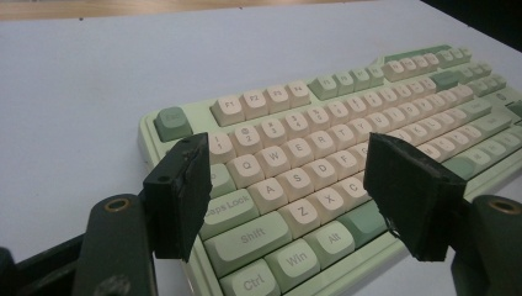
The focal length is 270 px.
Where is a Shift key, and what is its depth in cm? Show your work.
Location: (241, 244)
Edges: (211, 260), (284, 223)
Size in the image = sqrt((284 - 211)^2 + (260 - 223)^2) = 82 px
Real size: about 3.9 cm
Depth = focal length * real size / size in the image = 270 * 3.9 / 82 = 12.8 cm
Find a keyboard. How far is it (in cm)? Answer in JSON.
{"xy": [294, 239], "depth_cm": 13.7}
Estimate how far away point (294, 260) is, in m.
0.12
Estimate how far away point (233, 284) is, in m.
0.11
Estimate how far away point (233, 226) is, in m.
0.13
